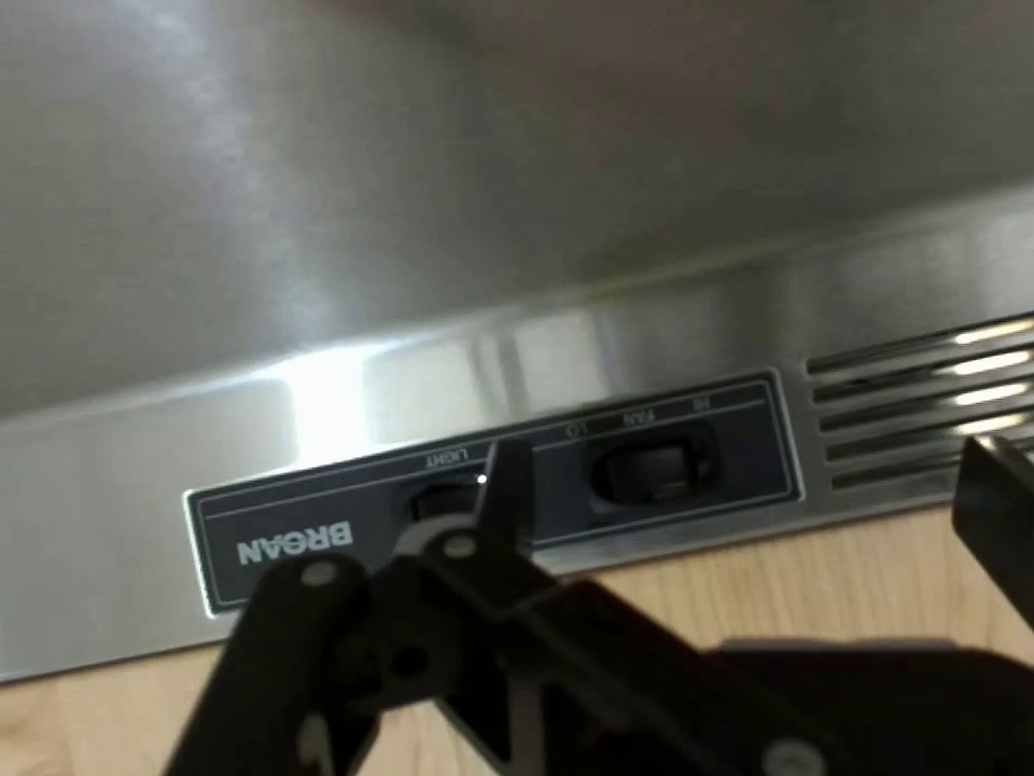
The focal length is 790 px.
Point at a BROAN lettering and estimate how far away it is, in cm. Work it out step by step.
Position in the image: (321, 537)
Endpoints: (238, 554), (350, 532)
Apparent span = √((350 - 238)² + (554 - 532)²) = 114 px
Real span ≈ 2.9 cm
Depth = focal length · real span / apparent span = 790 · 2.9 / 114 = 20.1 cm
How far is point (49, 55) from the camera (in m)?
0.103
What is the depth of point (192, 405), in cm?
19.2
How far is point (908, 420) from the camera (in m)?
0.175
